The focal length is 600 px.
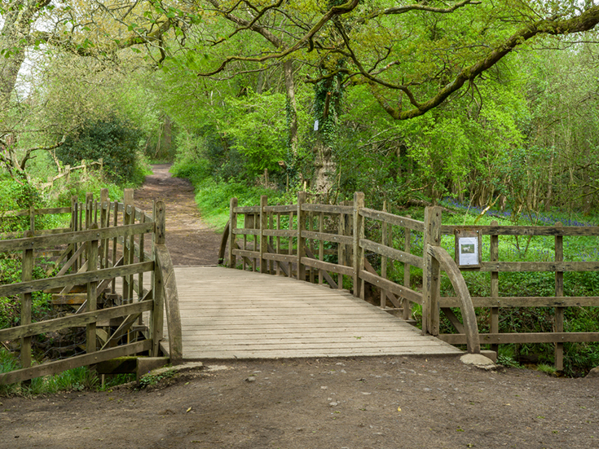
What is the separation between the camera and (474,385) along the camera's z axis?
18.6ft

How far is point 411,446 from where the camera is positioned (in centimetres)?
411

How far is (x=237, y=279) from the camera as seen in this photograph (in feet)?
38.7

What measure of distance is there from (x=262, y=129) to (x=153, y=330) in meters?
16.9

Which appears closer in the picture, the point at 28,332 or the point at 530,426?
the point at 530,426

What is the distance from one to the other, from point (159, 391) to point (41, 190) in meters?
14.6

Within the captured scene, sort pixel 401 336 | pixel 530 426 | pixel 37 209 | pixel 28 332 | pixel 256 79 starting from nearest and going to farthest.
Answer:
pixel 530 426, pixel 28 332, pixel 401 336, pixel 37 209, pixel 256 79

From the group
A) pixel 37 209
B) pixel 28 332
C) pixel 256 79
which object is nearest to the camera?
pixel 28 332

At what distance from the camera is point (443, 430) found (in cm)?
445

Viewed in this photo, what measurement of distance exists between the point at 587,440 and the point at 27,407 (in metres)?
4.77

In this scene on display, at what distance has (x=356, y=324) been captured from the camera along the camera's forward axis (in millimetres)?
7805

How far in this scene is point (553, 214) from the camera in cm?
2155

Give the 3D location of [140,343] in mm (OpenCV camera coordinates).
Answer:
(-1743, 1305, 6570)

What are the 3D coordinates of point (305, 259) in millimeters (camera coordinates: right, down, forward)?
(106, 659, 11342)

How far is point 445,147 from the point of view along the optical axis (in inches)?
765

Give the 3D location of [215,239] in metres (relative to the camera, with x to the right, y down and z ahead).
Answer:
(-2.93, 0.51, 20.95)

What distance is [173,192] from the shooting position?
34.3 metres

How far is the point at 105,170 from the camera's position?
29.1m

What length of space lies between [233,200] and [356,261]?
17.4 feet

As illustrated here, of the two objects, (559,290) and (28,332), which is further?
(559,290)

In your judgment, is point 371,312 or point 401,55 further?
point 401,55

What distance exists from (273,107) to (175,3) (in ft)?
23.0

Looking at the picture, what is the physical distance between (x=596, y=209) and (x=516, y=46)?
1382cm
